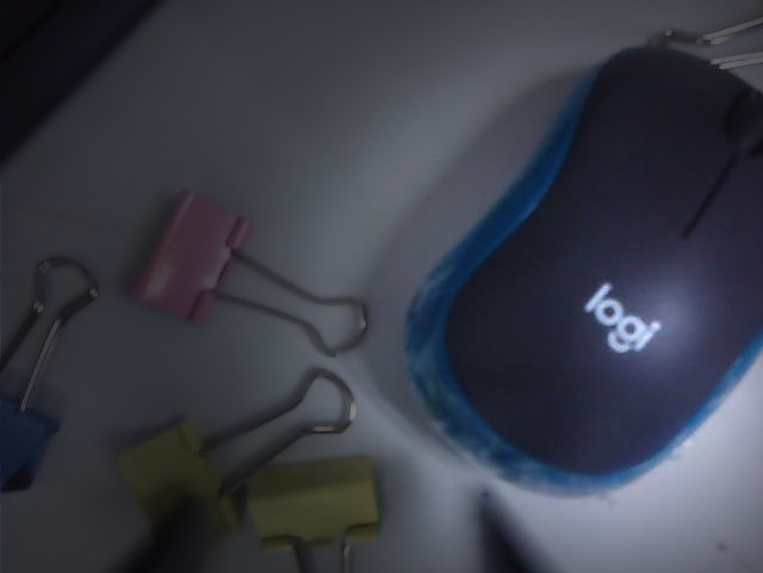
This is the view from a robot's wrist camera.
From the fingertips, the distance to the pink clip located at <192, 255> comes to 6.0 cm.
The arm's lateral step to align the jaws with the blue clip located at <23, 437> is 6.9 cm left.
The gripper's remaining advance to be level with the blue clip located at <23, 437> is 1.9 cm.
